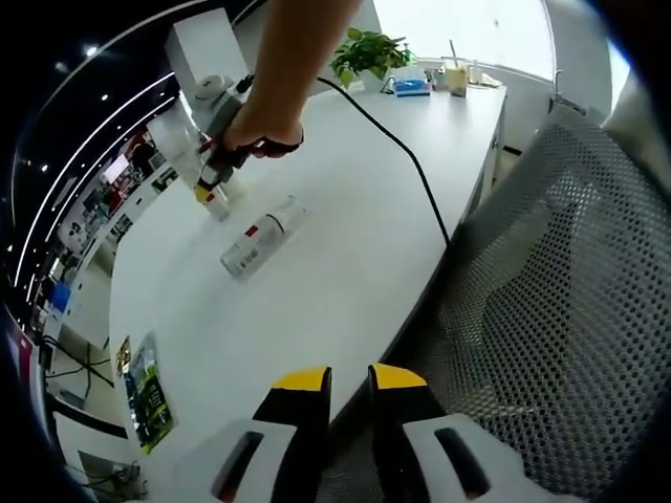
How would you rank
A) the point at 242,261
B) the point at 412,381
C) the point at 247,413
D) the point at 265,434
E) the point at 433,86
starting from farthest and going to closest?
the point at 433,86 → the point at 242,261 → the point at 247,413 → the point at 412,381 → the point at 265,434

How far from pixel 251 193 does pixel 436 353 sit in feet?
1.281

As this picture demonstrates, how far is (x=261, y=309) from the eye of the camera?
0.208 m

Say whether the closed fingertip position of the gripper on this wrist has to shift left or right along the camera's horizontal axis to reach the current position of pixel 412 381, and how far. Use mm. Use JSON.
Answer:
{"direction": "right", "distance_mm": 34}

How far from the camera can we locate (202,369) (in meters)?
0.178

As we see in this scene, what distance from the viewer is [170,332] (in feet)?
0.716

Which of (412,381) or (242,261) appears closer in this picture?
(412,381)

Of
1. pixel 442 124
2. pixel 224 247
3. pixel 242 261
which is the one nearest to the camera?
pixel 242 261

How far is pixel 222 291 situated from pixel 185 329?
7.5cm

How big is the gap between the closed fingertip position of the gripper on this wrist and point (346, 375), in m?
0.044

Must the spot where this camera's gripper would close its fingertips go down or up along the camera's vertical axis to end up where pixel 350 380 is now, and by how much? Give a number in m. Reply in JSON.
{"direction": "down", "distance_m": 0.036}

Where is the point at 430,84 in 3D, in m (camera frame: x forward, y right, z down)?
(0.682, 0.375, -0.801)

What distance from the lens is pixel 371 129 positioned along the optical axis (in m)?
0.440

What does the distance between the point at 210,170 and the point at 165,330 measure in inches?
9.03

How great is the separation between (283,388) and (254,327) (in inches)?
5.04

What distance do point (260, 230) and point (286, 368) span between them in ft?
0.512

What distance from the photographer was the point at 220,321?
211 millimetres

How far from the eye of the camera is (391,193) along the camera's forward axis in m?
0.269

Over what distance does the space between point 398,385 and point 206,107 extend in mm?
318

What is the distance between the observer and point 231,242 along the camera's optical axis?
0.293 m

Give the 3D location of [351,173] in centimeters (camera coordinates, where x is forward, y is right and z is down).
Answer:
(32.5, 0.9, -14.3)

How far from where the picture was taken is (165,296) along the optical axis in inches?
10.48

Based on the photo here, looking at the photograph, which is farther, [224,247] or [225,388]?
[224,247]

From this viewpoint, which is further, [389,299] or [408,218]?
[408,218]

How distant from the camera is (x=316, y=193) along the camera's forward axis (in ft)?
1.021

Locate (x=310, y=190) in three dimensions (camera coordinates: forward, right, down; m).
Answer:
(0.321, -0.053, -0.114)

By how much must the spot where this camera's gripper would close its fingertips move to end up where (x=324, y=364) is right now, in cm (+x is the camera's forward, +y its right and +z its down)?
(3.8, -1.4, 2.8)
